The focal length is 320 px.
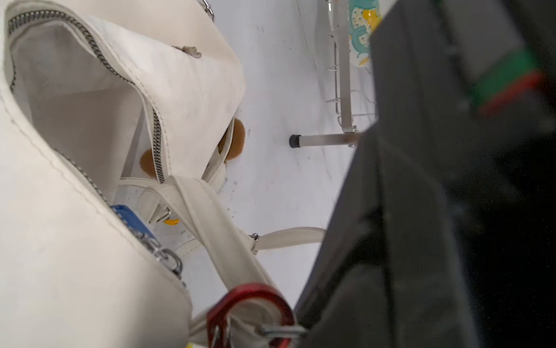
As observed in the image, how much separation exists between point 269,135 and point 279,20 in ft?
0.418

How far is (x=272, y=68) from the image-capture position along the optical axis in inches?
15.49

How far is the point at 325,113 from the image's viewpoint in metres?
0.467

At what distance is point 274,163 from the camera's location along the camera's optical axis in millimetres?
407

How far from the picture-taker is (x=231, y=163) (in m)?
0.359

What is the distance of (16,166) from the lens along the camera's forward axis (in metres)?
0.079

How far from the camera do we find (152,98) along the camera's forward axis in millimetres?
173

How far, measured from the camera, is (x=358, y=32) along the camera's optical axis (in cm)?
37.0

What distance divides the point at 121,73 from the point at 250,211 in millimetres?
247

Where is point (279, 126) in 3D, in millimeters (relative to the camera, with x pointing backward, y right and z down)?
(-408, -3, -55)

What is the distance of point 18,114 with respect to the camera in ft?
0.263

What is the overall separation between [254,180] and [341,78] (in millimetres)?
140

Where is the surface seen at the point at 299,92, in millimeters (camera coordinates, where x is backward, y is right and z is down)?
(-429, 22, -97)

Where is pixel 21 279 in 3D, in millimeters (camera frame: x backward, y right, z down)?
(-77, -74, 28)

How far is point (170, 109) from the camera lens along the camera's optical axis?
0.187 metres
